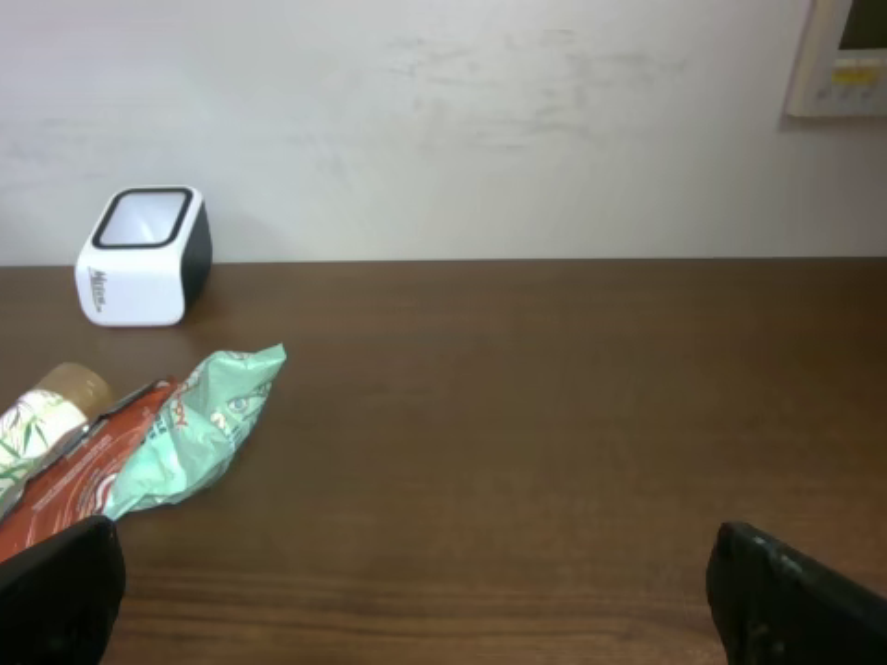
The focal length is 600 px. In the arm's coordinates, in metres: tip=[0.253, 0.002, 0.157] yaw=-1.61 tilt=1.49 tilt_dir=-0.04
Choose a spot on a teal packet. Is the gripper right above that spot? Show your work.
Teal packet: pixel (206, 418)
Spot straight below the gripper: below the image
Gap right in the image ≈ -0.118 m
Gap up in the image ≈ 0.197 m
Image right, in the arm's axes = (cos(yaw), sin(yaw)) = (cos(-1.61), sin(-1.61)) = (-0.039, -0.999)
Image up, in the arm's axes = (-sin(yaw), cos(yaw)) = (0.999, -0.039)
Move = gap right × image right + gap up × image up = -0.118 × (-0.039, -0.999) + 0.197 × (0.999, -0.039) = (0.201, 0.110) m
Target = tip + move = (0.253, 0.002) + (0.201, 0.110) = (0.454, 0.112) m
Length of the move = √(0.201² + 0.110²) = 0.229 m
Lined up (within 0.02 m)? 0.229 ≥ 0.02, so no
